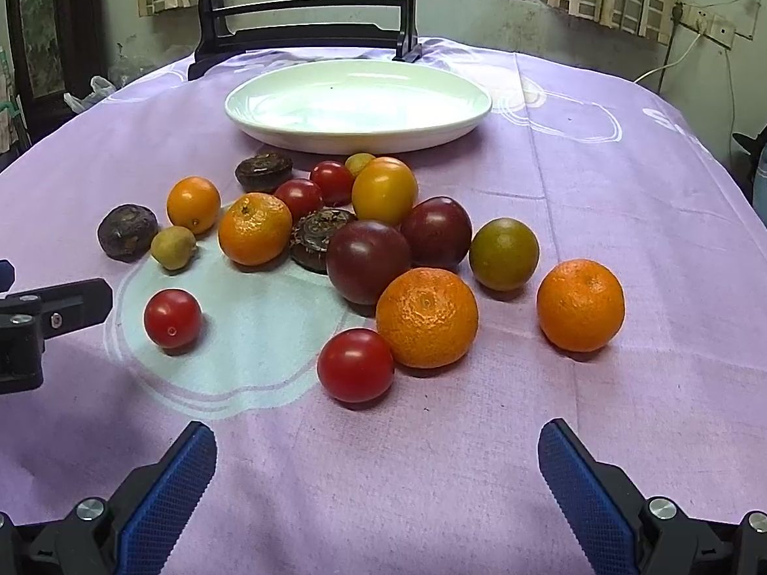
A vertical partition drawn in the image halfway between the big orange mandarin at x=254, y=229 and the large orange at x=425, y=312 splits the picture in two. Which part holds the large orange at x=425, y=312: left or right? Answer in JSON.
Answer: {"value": "right"}
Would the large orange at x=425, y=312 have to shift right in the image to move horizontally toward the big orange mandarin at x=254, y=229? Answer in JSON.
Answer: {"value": "no"}
